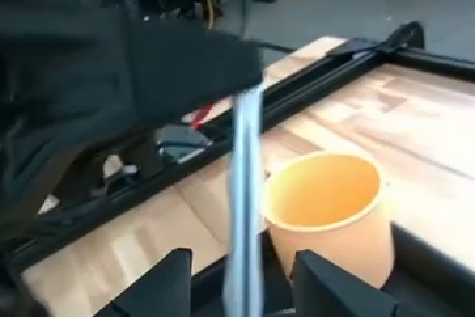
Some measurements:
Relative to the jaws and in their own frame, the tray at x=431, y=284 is 14.7 cm to the right, 10.8 cm down and 16.6 cm forward.
